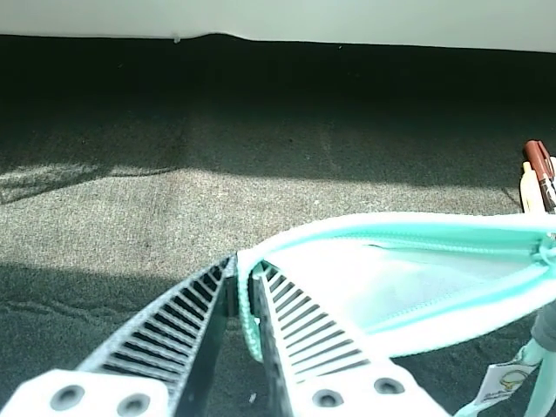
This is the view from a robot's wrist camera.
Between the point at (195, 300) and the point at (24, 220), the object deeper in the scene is the point at (24, 220).
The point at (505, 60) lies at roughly three hundred fifty-seven millimetres from the camera.
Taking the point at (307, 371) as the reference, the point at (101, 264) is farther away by two hundred twenty-four millimetres.
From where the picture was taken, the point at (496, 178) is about three hundred eighteen millimetres away.
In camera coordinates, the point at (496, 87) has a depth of three hundred forty-five millimetres.
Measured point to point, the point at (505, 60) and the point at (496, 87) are thirty-three millimetres apart.
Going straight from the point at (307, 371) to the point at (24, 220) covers three hundred twenty-four millimetres.
